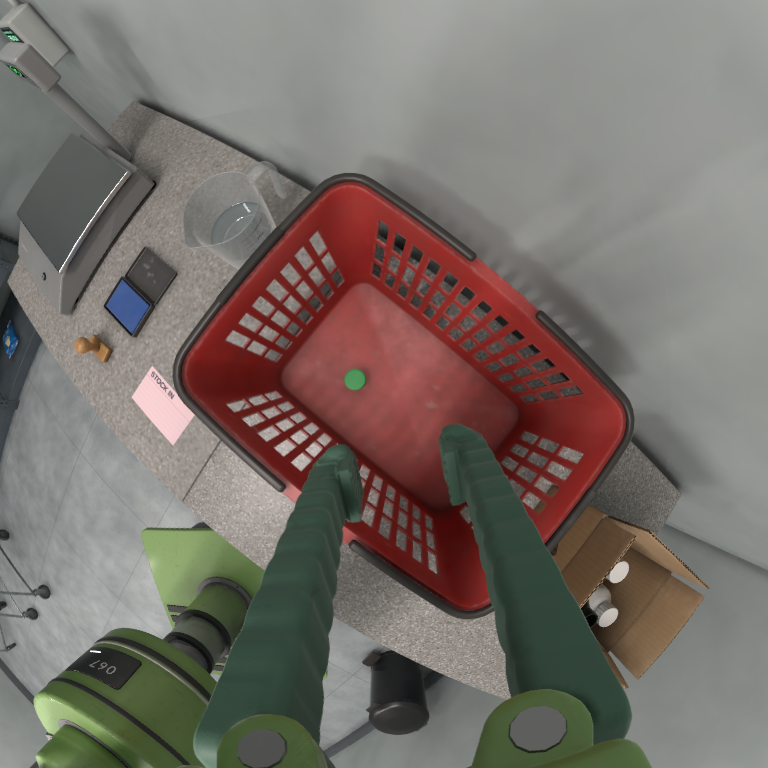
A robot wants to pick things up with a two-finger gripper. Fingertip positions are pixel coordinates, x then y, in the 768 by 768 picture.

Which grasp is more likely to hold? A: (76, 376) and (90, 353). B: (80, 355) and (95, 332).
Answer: B

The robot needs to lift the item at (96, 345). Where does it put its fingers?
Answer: [[86, 366], [90, 325]]

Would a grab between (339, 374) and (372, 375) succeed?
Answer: Yes

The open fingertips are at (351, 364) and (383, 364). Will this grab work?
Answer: No

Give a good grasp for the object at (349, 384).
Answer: [[350, 396], [360, 363]]

